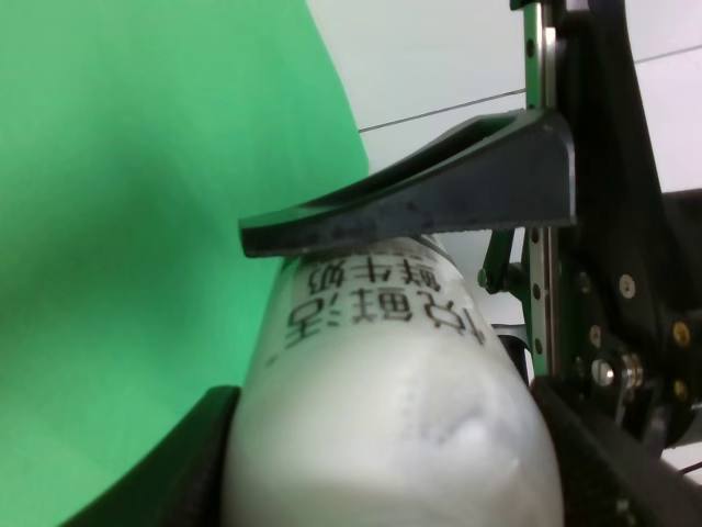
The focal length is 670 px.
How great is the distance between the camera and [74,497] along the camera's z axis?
33.1 centimetres

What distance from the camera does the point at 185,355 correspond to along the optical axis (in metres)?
0.42

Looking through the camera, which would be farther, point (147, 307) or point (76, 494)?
point (147, 307)

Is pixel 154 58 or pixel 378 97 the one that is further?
pixel 378 97

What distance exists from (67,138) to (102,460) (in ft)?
0.56

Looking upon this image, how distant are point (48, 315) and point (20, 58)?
5.10 inches

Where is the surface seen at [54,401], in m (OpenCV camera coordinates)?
(-0.144, 0.069, 0.328)

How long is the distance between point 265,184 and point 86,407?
0.24m

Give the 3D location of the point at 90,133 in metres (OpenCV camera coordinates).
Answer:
(-0.143, -0.070, 0.372)

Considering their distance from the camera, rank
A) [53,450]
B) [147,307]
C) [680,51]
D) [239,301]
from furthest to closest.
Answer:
[680,51], [239,301], [147,307], [53,450]

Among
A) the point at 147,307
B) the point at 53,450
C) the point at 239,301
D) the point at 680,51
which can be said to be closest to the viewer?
the point at 53,450

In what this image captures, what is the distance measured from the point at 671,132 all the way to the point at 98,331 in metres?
0.60

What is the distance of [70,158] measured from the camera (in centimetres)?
35.7

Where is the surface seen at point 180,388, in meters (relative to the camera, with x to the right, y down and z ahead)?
(-0.104, 0.079, 0.411)

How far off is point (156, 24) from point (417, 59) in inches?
12.99

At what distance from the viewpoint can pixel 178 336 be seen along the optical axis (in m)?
0.41

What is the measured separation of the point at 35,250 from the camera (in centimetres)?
33.0

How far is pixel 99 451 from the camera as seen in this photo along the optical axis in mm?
349

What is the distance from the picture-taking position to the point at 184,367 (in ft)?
1.37

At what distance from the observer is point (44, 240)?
335mm

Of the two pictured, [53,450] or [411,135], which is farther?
[411,135]

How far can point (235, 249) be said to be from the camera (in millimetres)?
483

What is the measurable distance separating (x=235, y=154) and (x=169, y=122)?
0.07 meters
